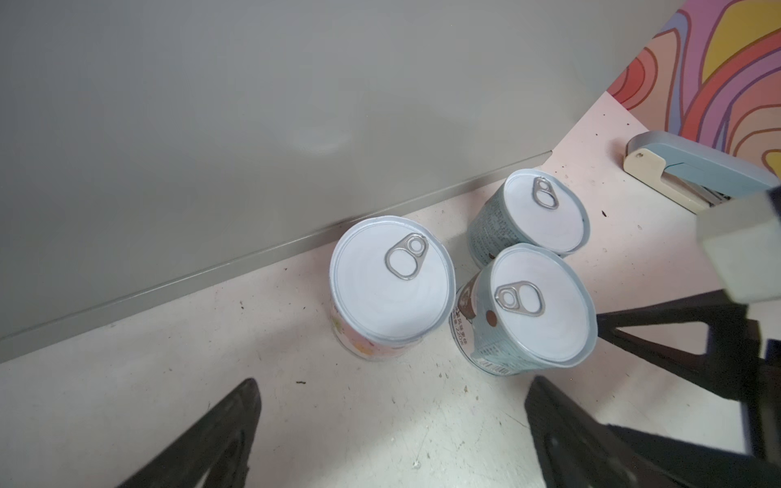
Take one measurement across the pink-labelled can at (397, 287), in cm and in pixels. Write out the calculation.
Physical size ≈ 7.3 cm
Opposite edges: (330, 290), (455, 285)
Apparent size = √((455 - 330)² + (290 - 285)²) = 125 px
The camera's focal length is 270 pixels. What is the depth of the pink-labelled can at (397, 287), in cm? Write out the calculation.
Depth = focal length · physical size / apparent size = 270 · 7.3 / 125 = 15.8 cm
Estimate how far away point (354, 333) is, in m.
0.150
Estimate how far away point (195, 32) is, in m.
0.082
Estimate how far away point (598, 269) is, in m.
0.281
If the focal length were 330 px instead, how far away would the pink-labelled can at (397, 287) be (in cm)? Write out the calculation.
Depth = focal length · physical size / apparent size = 330 · 7.3 / 125 = 19.3 cm
